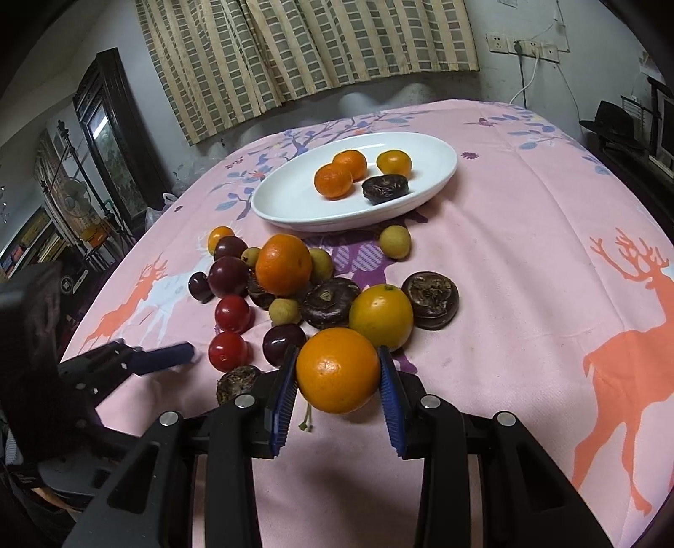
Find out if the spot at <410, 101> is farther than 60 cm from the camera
Yes
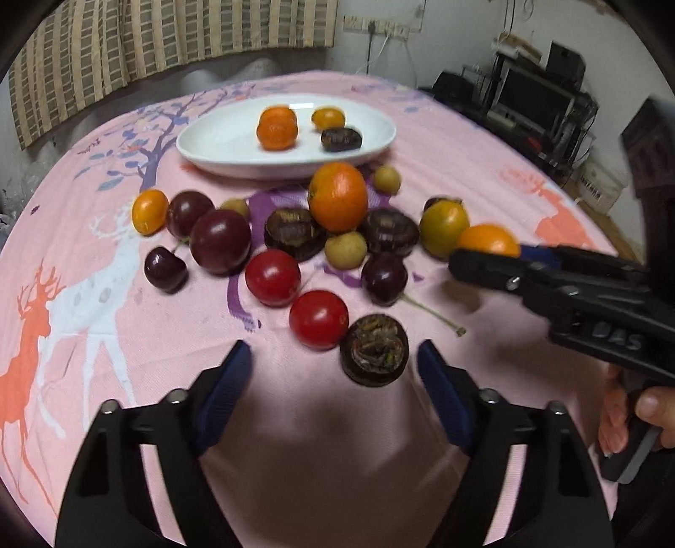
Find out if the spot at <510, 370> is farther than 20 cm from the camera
No
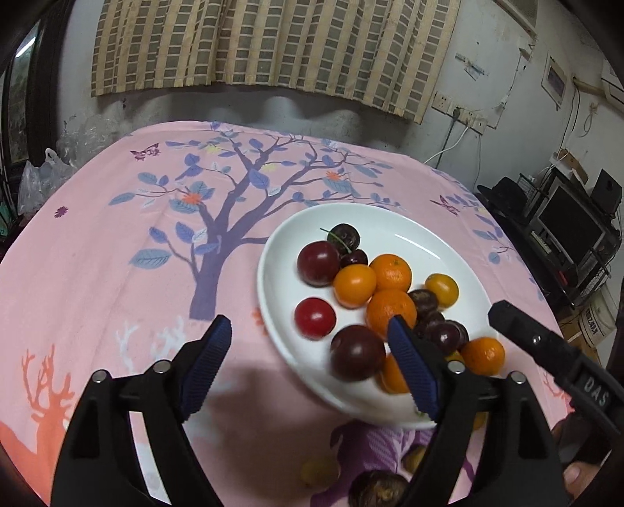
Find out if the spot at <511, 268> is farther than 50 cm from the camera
No
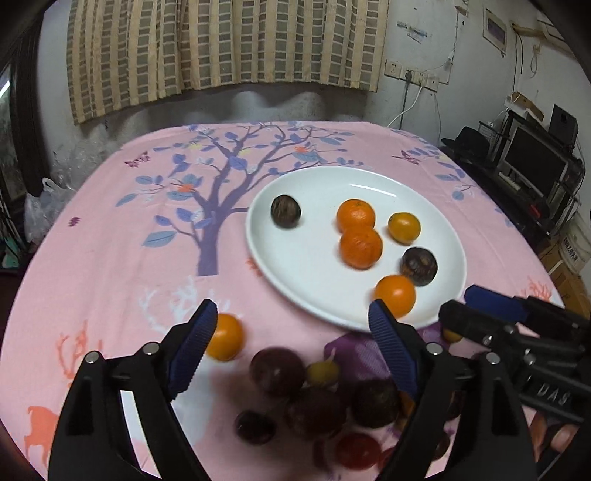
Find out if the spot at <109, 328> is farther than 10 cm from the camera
Yes
